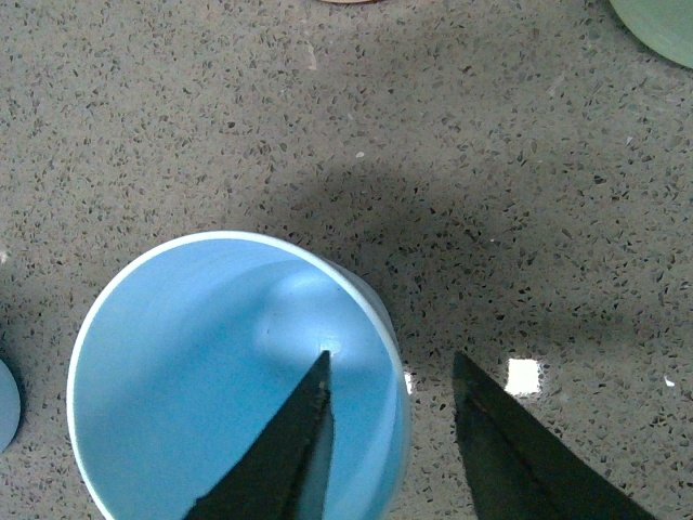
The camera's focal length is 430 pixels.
**Question:** How far does pixel [156, 484] sit from pixel [116, 102] (inches)? Tell me briefly.
**Answer:** The segment joining pixel [116, 102] and pixel [156, 484] has a length of 6.0 inches.

**Question:** How much extra depth does pixel [455, 184] have over pixel [156, 484] (inches)? Tell me briefly.
**Answer:** With pixel [156, 484] set to zero depth, pixel [455, 184] sits at 2.0 inches.

**Question:** Estimate the camera's range to pixel [220, 373]. [inches] Tell me briefly.
**Answer:** In this image, the depth of pixel [220, 373] is roughly 5.6 inches.

**Question:** Report the depth value at pixel [632, 310]. [inches] Tell me briefly.
**Answer:** The z-distance from the camera to pixel [632, 310] is 5.8 inches.

